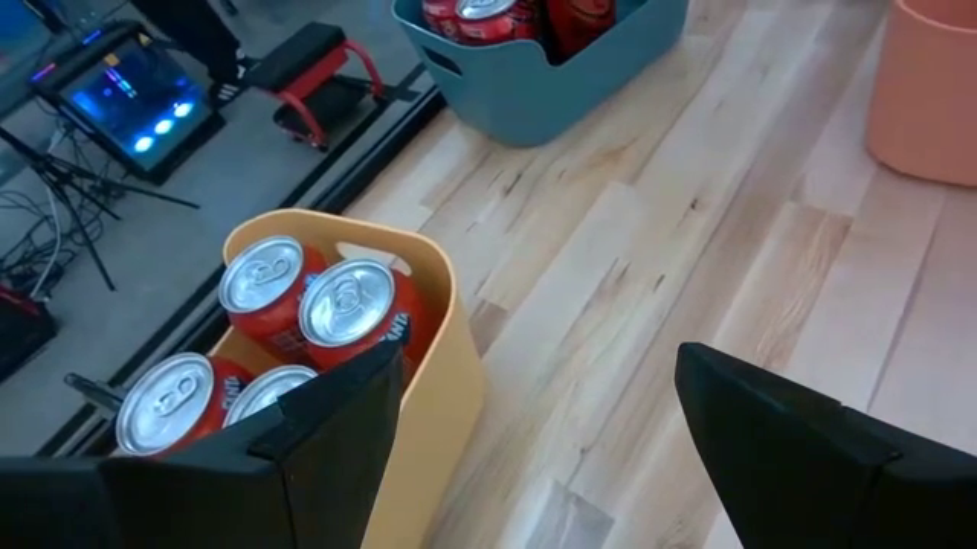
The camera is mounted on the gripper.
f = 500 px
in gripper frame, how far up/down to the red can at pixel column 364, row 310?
Move 0.050 m down.

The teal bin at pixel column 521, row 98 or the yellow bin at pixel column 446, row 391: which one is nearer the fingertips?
The yellow bin sits closer.

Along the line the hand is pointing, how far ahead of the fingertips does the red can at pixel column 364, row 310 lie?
0.145 m along the approach axis.

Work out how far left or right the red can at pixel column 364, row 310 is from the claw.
It comes to 0.079 m left.

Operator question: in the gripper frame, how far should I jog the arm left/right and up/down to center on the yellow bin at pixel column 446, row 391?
It's 0.036 m left and 0.093 m down.

